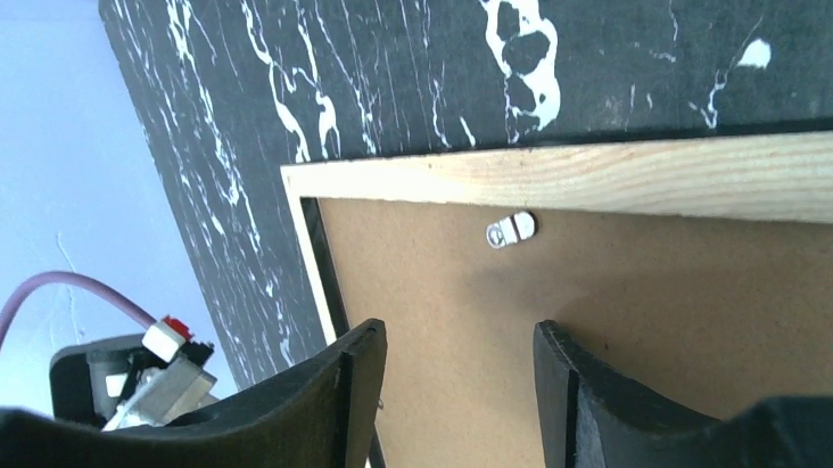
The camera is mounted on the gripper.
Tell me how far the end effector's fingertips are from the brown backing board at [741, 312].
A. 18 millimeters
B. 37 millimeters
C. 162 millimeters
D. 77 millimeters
D
